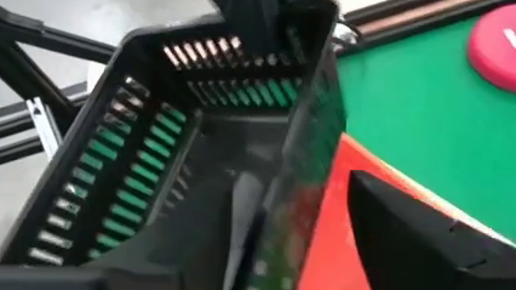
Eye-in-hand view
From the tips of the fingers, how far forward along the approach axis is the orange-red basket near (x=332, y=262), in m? 0.126 metres.
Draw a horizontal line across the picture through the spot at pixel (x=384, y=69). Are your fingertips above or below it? Below.
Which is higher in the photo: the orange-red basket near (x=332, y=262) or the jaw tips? The jaw tips.
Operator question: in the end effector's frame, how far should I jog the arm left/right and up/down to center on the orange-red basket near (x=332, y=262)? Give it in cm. 4.6 centimetres right / 13.4 centimetres down.
